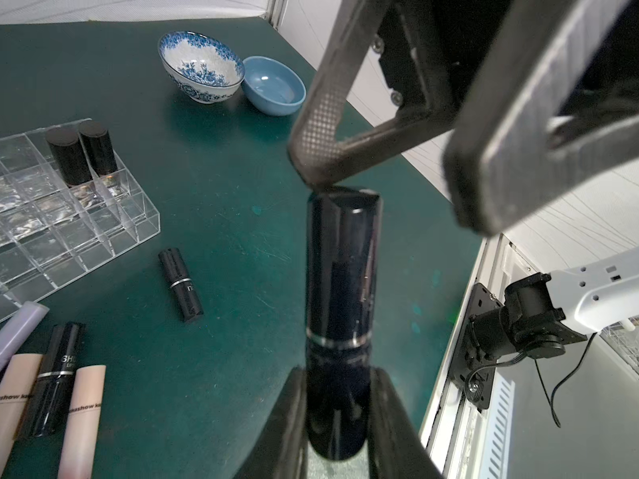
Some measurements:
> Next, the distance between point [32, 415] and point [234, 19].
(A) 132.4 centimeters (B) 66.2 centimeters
B
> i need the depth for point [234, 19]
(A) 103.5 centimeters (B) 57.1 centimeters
B
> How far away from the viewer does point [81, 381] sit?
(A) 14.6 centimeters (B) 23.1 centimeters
B
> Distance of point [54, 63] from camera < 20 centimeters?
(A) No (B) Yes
A
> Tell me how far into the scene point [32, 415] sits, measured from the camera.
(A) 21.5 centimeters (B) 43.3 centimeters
A
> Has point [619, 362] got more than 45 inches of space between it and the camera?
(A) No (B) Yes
A
